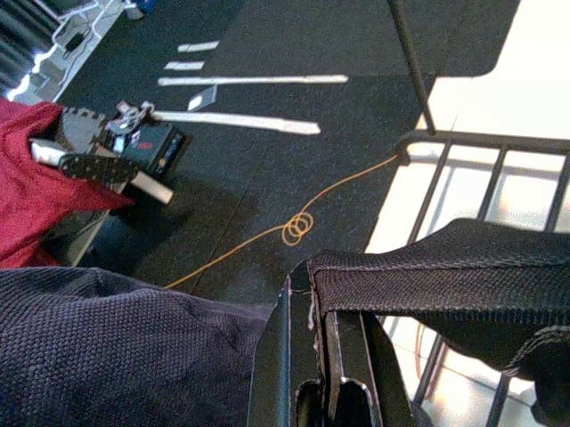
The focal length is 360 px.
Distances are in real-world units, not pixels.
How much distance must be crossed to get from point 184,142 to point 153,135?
0.375ft

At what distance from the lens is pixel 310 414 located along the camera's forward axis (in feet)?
0.209

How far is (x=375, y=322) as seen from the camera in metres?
0.075

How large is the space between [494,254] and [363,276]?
0.086ft

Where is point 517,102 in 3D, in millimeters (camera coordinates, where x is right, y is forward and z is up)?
(524, 830, 255)

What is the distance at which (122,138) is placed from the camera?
4.871 ft

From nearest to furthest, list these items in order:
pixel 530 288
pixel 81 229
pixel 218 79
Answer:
pixel 530 288, pixel 81 229, pixel 218 79

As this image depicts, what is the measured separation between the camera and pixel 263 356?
0.072 m

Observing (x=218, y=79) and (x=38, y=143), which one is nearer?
(x=38, y=143)

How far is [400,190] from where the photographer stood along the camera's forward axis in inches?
34.11

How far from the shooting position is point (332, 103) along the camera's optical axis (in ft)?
3.561

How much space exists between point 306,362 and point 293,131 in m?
1.081

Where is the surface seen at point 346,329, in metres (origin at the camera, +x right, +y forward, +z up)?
(0.011, 0.072, -0.023)

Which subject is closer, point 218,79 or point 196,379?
point 196,379

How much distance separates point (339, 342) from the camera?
0.231ft

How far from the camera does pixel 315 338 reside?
72 millimetres

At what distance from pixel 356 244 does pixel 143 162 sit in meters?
0.833

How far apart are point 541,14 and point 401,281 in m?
1.146

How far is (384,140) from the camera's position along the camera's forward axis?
94.3 centimetres

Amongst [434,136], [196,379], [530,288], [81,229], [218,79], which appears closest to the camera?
[530,288]

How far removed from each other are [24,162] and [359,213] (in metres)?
0.796

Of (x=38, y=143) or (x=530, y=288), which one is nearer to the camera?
(x=530, y=288)

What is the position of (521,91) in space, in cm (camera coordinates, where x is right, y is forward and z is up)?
(53.8, 83.9, 28.4)
